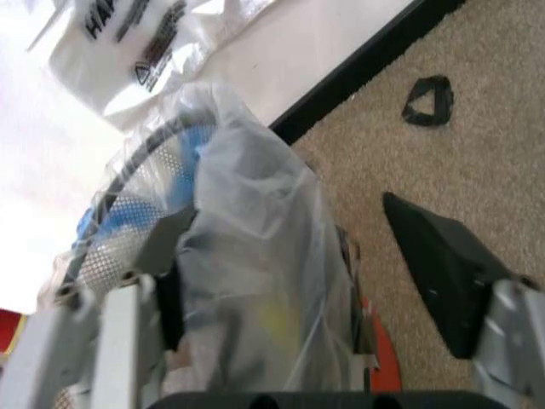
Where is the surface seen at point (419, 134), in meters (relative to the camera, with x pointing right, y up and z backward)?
(0.205, 0.075, -0.379)

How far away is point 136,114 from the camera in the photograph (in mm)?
365

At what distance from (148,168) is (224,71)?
225 mm

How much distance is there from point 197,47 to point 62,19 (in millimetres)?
143

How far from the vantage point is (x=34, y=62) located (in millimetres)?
352

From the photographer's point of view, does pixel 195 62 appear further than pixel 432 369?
Yes

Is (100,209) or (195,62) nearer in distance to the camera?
(100,209)

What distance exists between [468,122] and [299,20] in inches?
9.45

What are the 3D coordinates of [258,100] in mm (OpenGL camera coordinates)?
(-19, 127, -442)

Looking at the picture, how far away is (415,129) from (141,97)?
0.372 metres

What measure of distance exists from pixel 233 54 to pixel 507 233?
1.197ft

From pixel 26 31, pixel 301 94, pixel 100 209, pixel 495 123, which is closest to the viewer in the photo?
pixel 100 209

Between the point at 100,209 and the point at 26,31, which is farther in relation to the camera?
the point at 26,31

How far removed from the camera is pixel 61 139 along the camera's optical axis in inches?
16.68

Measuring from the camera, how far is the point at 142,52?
33.9 centimetres

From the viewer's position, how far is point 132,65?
1.117 feet

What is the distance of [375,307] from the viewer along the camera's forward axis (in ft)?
1.130

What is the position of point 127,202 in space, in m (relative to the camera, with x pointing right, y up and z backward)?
(-0.117, 0.003, -0.226)

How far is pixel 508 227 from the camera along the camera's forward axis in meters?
0.290

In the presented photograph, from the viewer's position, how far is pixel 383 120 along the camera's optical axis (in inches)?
16.39

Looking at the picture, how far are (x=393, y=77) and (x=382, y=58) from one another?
2.9cm

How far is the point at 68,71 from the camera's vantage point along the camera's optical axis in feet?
1.024

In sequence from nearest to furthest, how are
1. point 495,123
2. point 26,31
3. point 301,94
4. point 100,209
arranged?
point 100,209
point 26,31
point 495,123
point 301,94
